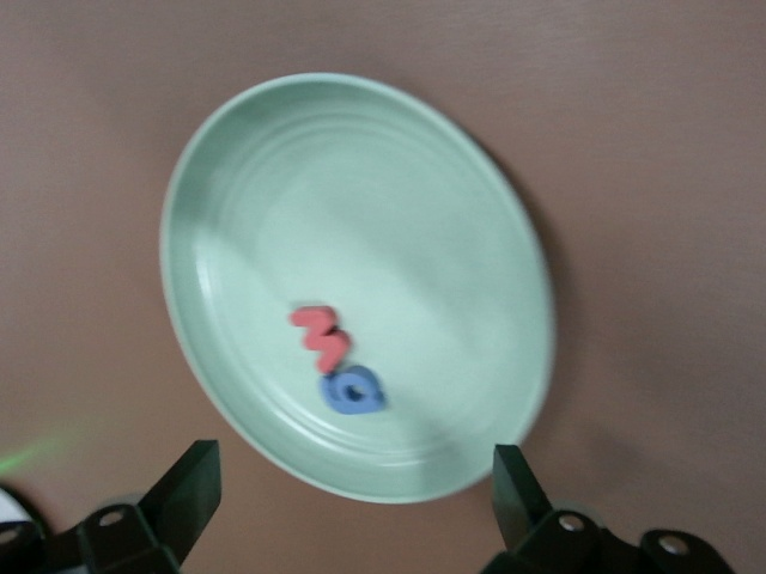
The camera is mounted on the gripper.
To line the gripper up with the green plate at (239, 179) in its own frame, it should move 6 cm left and 11 cm up.
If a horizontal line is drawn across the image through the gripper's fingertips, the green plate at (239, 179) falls above it.
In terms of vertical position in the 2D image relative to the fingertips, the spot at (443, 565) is further down.
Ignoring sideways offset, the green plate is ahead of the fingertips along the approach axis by 8 cm.
